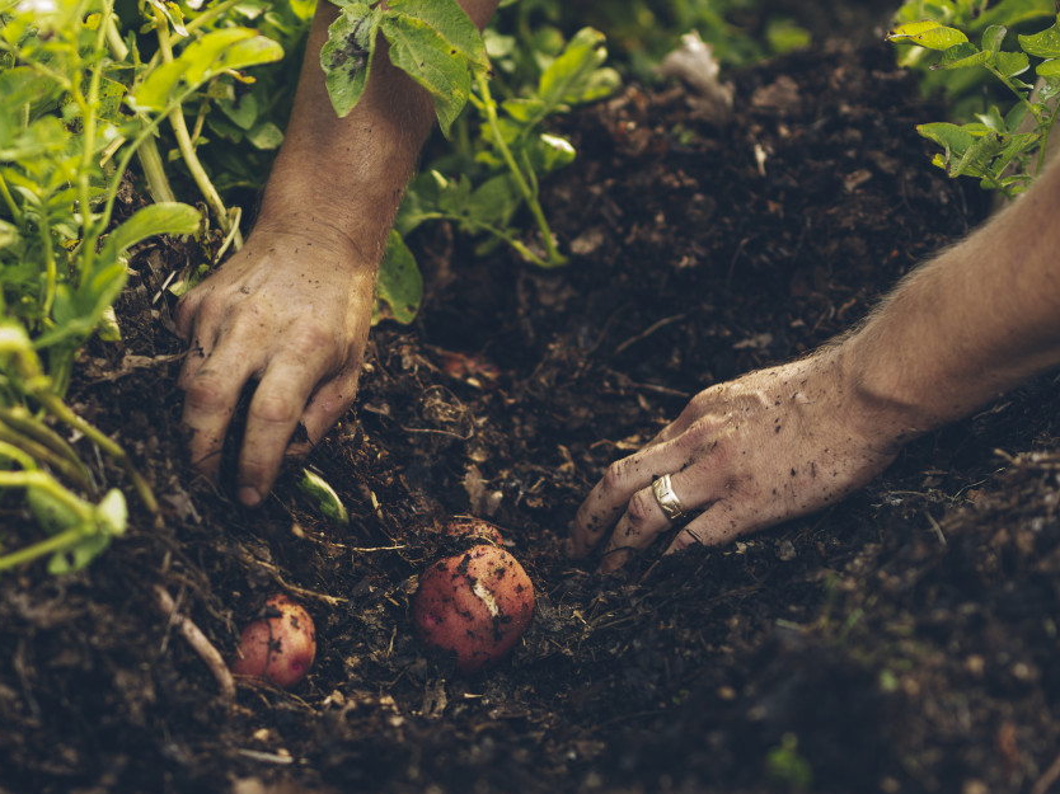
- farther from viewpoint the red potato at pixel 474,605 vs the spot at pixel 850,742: the red potato at pixel 474,605
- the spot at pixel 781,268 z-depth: 27 inches
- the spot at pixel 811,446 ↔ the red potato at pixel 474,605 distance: 7 inches
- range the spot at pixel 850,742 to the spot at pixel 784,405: 8 inches
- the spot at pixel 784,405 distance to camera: 22 inches
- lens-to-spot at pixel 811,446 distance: 21 inches
